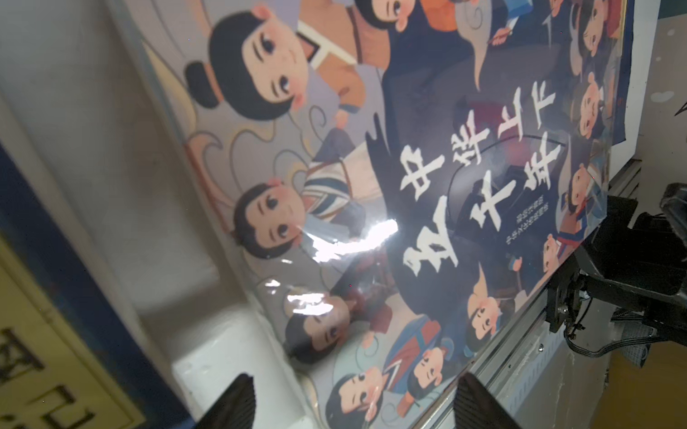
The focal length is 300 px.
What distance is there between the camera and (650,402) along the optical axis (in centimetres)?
72.7

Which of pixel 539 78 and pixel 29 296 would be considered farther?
pixel 539 78

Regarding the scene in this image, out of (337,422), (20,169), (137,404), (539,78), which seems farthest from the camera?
(539,78)

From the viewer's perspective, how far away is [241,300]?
0.386 feet

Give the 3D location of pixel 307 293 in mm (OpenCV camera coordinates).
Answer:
(-11, 22, 93)

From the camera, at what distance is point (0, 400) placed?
0.235 ft

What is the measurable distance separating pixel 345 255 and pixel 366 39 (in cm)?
6.0

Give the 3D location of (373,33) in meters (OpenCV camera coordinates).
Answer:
(0.009, -0.048, 0.087)

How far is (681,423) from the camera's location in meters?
0.691

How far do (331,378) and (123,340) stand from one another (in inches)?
2.44

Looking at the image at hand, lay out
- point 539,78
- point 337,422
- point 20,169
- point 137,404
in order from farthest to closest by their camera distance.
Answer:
point 539,78, point 337,422, point 137,404, point 20,169

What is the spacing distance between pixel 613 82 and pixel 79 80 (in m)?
0.259

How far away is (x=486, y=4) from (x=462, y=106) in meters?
0.034

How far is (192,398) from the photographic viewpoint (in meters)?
0.113

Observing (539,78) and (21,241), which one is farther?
(539,78)

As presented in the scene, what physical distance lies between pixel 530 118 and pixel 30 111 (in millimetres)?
175

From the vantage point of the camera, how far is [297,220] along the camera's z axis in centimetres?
8.6

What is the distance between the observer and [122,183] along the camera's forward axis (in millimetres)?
89

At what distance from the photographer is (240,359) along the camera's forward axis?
0.122 metres

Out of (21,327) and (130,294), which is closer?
(21,327)

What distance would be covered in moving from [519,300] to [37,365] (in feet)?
0.639

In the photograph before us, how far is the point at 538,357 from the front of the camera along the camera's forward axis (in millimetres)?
349

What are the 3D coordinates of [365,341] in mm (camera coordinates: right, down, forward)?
(8, 43, 110)
